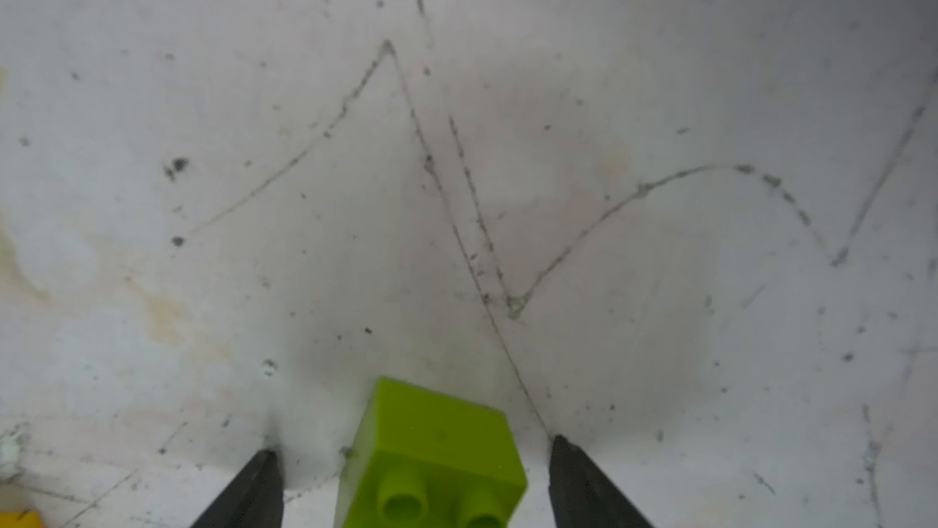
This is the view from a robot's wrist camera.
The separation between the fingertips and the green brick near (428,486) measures 20 millimetres.
